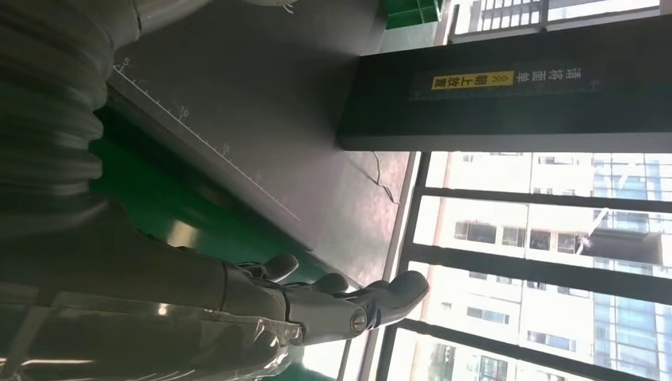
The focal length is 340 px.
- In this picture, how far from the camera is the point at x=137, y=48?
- 21.5cm
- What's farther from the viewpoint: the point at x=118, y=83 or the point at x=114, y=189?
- the point at x=114, y=189
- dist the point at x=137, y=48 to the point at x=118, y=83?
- 2.8cm
